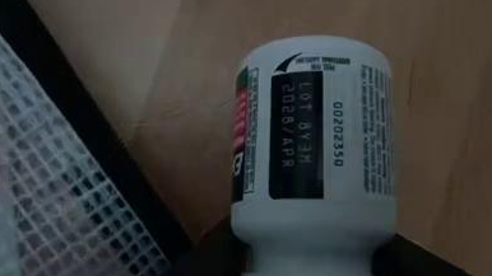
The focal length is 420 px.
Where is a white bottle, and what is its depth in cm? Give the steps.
Location: (314, 153)
Endpoints: (232, 214), (395, 214)
Span in pixels = 395 − 232 = 163 px
True span ≈ 3.4 cm
Depth = focal length × true span ÷ span in pixels = 420 × 3.4 ÷ 163 = 8.8 cm
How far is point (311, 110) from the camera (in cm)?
8.3
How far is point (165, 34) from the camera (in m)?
0.110
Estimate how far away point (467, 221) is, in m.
0.121
